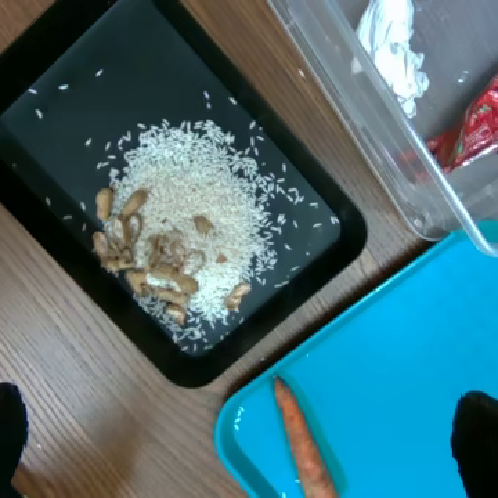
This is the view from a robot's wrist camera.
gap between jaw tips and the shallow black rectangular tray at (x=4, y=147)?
13.1 in.
